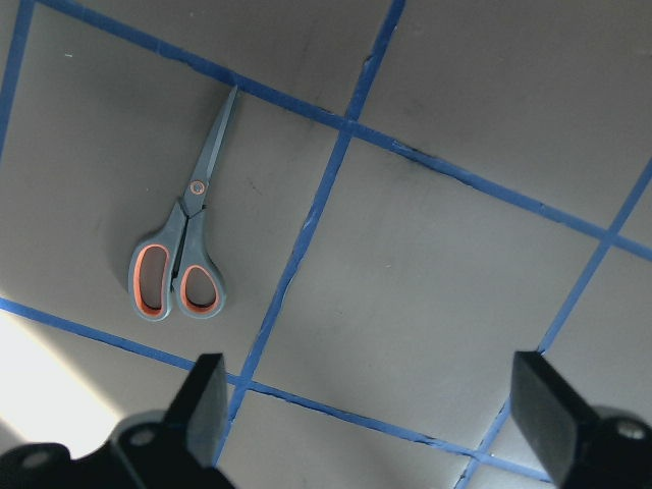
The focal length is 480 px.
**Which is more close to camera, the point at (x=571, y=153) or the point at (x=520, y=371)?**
the point at (x=520, y=371)

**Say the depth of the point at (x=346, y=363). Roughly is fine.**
418 mm

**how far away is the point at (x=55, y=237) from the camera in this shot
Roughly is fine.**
376 mm

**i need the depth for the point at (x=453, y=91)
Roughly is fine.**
354 mm

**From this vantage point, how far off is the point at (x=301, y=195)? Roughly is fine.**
373 mm

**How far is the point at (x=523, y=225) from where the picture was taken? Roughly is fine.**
387 mm

